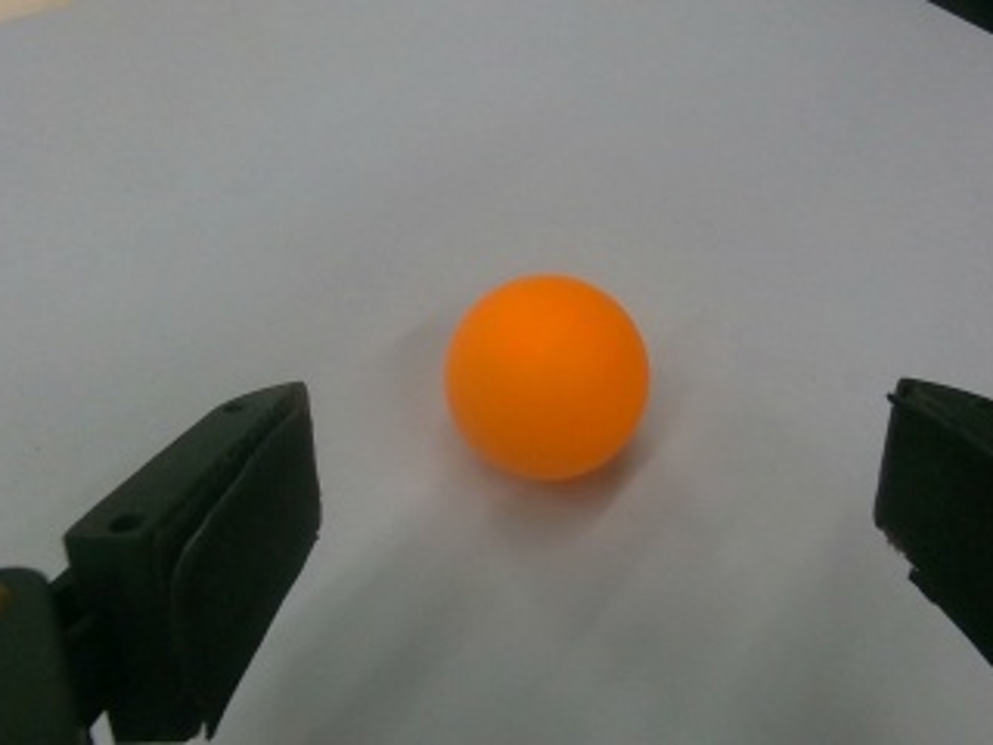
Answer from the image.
the ball seen at (547, 374) est. width (cm) = 4
the ball seen at (547, 374) observed depth (cm) = 12
